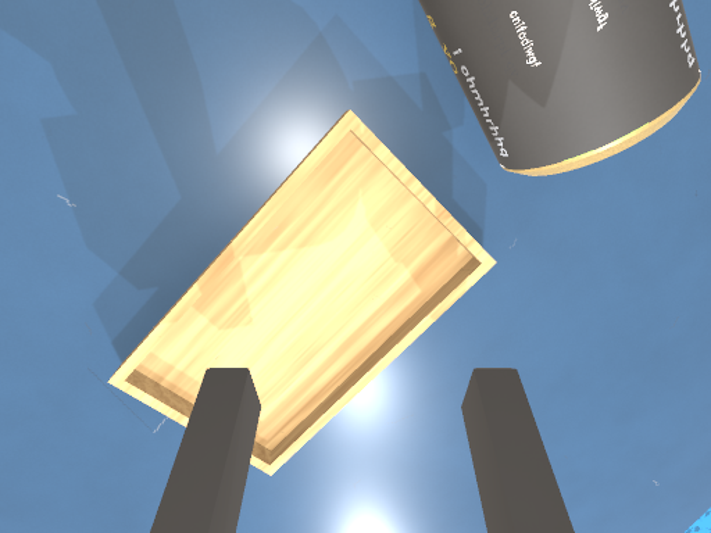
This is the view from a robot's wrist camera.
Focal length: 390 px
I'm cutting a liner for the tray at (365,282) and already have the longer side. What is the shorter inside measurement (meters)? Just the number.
0.068
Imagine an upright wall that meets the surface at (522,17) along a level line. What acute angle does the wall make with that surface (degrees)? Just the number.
51
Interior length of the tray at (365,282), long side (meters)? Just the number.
0.121
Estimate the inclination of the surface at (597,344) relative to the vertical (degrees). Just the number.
90
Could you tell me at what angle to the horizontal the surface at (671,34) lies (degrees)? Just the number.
21
